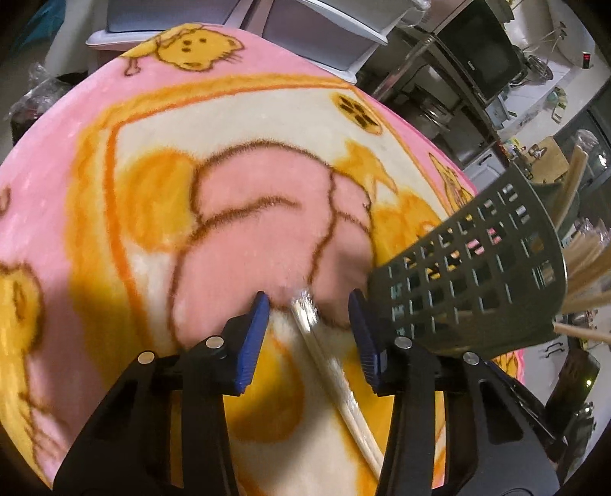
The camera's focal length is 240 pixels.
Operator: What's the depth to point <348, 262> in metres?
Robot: 0.156 m
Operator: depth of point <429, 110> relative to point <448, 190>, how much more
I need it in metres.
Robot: 0.404 m
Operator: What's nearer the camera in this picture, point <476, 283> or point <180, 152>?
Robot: Point <476, 283>
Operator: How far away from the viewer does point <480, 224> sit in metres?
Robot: 0.090 m
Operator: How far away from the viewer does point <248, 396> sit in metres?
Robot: 0.090 m
